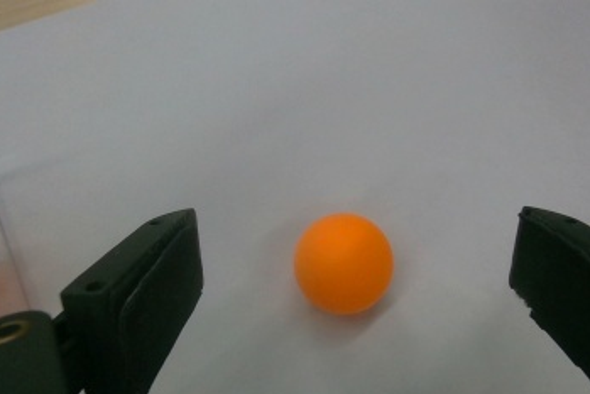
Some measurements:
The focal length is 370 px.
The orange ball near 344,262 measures 3.8 cm across.
